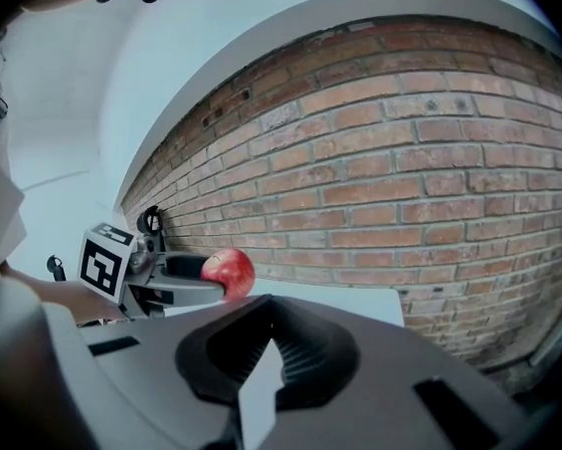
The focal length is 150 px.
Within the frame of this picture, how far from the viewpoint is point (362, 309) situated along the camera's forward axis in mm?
323

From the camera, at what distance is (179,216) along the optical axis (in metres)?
0.702

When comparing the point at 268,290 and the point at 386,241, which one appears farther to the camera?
the point at 268,290

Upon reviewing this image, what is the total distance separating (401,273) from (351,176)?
0.934ft

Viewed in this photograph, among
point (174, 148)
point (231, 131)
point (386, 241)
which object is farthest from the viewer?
point (174, 148)

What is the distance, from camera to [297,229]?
1.398 feet

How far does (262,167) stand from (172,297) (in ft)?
1.224

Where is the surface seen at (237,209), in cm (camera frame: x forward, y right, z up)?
(50.4, -15.1, 5.3)

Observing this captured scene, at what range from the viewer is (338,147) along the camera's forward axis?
12.23 inches

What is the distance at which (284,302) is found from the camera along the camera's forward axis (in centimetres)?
9.8

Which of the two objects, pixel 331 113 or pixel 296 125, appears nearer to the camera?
pixel 331 113

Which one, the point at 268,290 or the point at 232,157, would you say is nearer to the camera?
the point at 232,157

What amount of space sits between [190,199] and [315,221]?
1.821ft

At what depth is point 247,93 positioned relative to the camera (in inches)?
13.70

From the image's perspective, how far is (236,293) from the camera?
20.0 centimetres

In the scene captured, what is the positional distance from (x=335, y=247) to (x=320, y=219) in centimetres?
8.7

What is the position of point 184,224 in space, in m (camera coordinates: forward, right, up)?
(0.700, -0.499, 0.002)

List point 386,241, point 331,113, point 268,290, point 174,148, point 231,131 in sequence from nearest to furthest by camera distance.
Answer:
point 331,113
point 386,241
point 231,131
point 268,290
point 174,148

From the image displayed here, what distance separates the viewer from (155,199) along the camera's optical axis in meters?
0.798

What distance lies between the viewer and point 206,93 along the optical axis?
0.347 meters

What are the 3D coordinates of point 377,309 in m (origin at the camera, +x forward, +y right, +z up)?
(0.306, 0.238, -0.207)

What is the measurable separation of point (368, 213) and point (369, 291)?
0.221 m

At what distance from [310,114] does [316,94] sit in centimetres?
5.4
